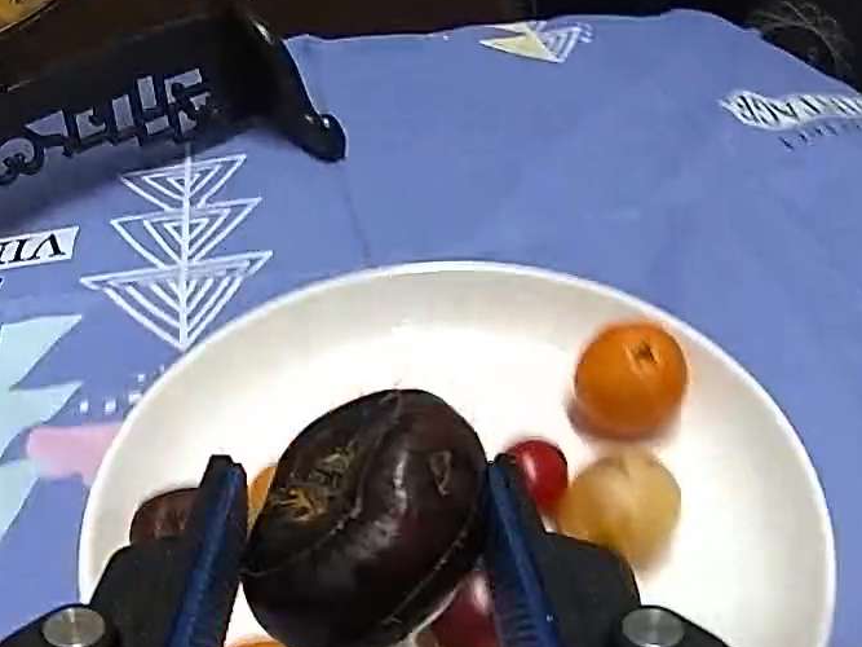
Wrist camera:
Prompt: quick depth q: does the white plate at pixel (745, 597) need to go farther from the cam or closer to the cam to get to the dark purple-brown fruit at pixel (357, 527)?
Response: Closer

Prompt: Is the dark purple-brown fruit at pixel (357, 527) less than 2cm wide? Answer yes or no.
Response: No

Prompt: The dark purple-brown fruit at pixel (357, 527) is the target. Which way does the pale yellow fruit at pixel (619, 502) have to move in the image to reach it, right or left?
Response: Left

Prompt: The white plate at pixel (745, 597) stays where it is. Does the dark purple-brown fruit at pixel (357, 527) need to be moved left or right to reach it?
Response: Right

